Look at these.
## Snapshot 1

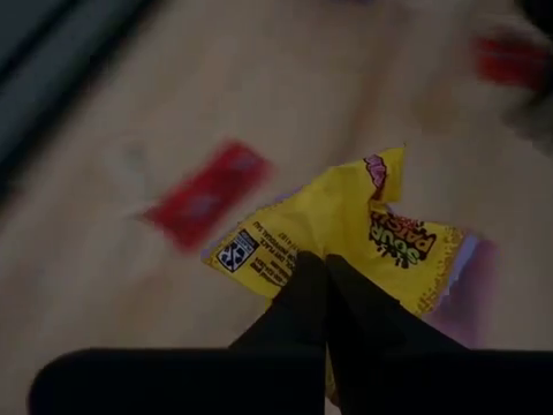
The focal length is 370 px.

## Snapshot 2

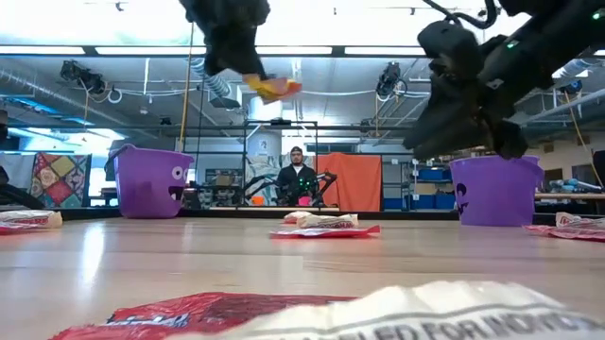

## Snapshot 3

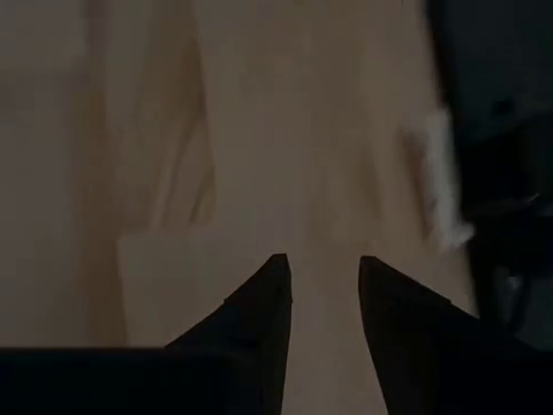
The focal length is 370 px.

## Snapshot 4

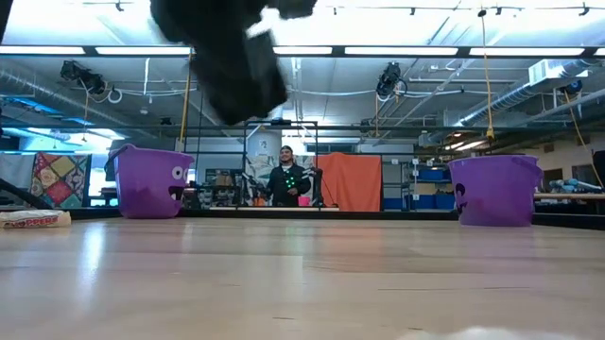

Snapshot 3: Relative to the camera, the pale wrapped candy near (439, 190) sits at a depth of 8 inches.
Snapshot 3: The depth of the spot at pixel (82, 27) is 7 inches.
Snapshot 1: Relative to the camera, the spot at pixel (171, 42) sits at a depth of 16 inches.
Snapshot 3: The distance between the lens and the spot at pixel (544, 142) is 7 inches.
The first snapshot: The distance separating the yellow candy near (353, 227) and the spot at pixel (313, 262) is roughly 1 inch.
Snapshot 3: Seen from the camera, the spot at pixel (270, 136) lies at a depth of 8 inches.
